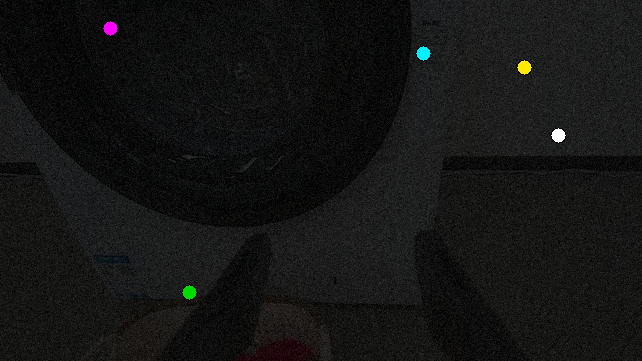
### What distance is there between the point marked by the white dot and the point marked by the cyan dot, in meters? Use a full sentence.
As the crow flies, the point marked by the white dot to the point marked by the cyan dot is 0.729 m.

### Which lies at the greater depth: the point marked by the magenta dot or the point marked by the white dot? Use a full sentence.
Given the point marked by the magenta dot and the point marked by the white dot, the farther one from the lens is the point marked by the white dot.

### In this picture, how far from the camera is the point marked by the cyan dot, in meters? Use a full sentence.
From the viewpoint of this photo, the point marked by the cyan dot is 0.404 m away.

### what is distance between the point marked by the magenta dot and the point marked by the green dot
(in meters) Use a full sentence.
The distance from the point marked by the magenta dot to the point marked by the green dot is 0.467 m.

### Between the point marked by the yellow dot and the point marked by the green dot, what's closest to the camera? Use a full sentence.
Of the point marked by the yellow dot and the point marked by the green dot, the shallower in depth is the point marked by the green dot.

